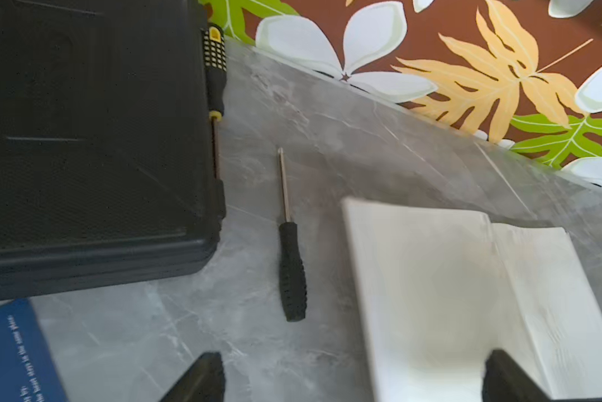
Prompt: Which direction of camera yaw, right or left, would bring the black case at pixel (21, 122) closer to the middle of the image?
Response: Left

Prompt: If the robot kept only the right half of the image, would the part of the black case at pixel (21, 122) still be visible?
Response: No

